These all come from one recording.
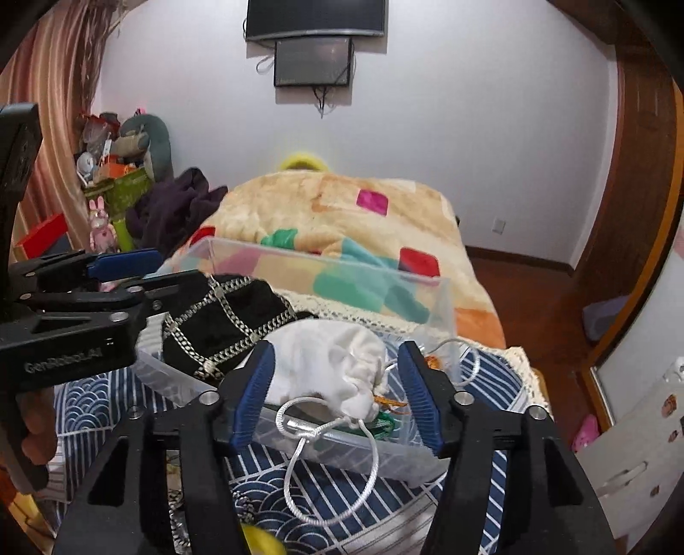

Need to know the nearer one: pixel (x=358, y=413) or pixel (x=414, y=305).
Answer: Pixel (x=358, y=413).
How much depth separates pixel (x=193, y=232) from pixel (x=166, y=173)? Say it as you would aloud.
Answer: Seventy centimetres.
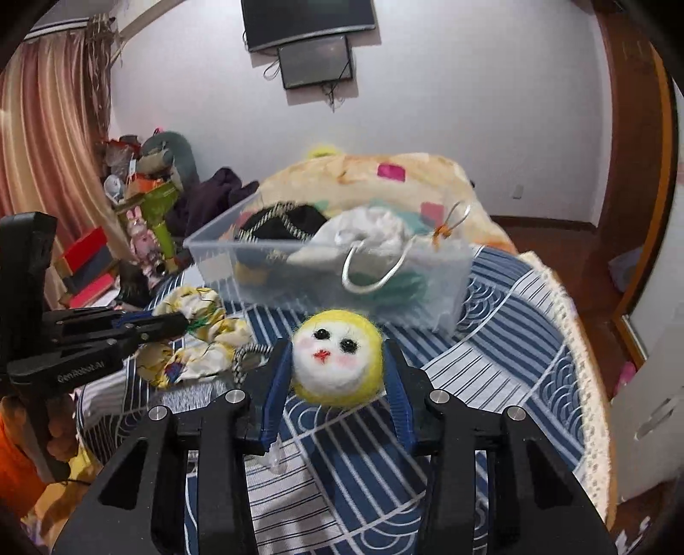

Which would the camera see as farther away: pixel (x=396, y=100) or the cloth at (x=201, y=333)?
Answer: Pixel (x=396, y=100).
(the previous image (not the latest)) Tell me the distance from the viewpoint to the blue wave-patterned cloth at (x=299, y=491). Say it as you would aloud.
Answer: Fourteen centimetres.
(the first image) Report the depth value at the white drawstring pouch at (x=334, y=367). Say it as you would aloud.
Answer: Fourteen centimetres.
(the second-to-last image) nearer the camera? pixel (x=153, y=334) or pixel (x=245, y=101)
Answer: Pixel (x=153, y=334).
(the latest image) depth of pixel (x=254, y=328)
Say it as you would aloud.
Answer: Twenty-three centimetres.
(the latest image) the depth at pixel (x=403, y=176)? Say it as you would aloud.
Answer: Seventy-one centimetres.
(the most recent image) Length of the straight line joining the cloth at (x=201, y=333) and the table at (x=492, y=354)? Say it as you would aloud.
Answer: Twenty-two centimetres.
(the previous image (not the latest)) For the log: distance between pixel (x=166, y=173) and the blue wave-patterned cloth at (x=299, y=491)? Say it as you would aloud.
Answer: One hundred eighty-one centimetres.
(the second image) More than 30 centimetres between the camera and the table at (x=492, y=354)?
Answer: No.
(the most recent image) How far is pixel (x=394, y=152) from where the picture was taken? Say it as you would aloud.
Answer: One hundred thirty-nine centimetres.
